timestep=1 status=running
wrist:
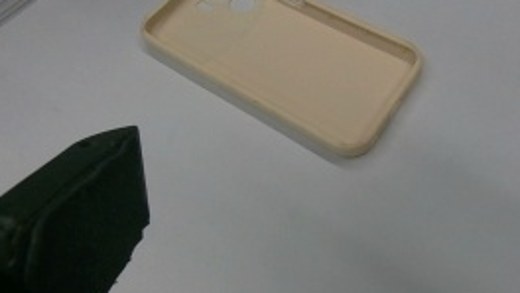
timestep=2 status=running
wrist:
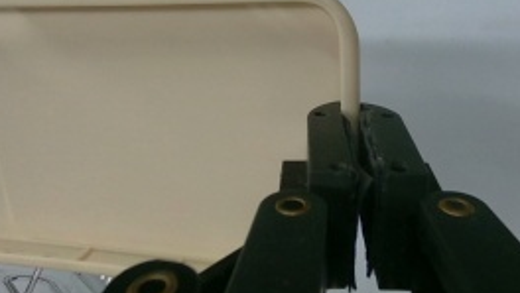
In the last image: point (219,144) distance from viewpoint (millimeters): 153
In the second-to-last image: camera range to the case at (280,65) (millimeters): 257
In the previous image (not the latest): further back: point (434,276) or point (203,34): point (203,34)
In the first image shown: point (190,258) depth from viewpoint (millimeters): 215
